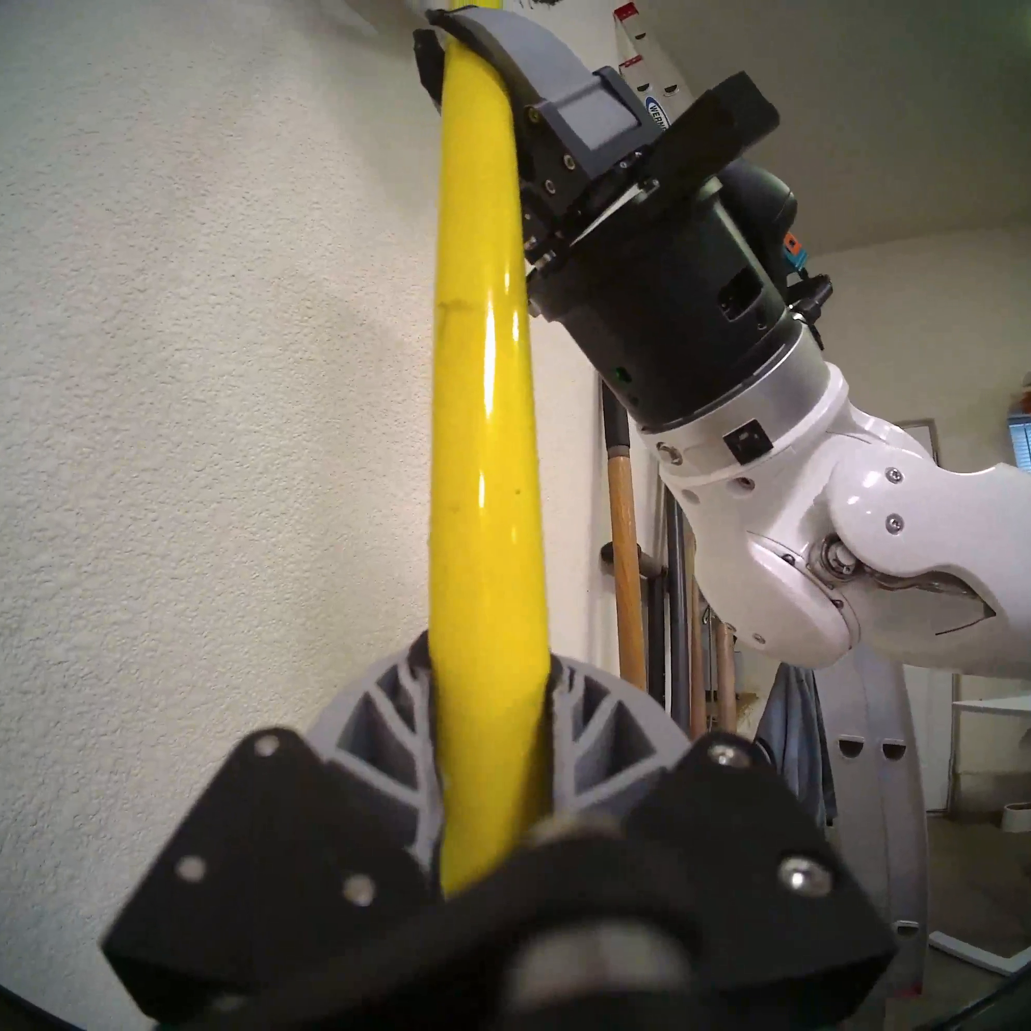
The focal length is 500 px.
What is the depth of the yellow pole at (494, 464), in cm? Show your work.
True size ≈ 2.4 cm
Edges: (432, 467), (537, 462)
Apparent size = √((537 − 432)² + (467 − 462)²) = 105 px
Depth = focal length × true size ÷ apparent size = 500 × 2.4 ÷ 105 = 11.4 cm
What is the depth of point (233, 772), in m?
0.070
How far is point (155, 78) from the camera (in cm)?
24.2
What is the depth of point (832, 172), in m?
2.232
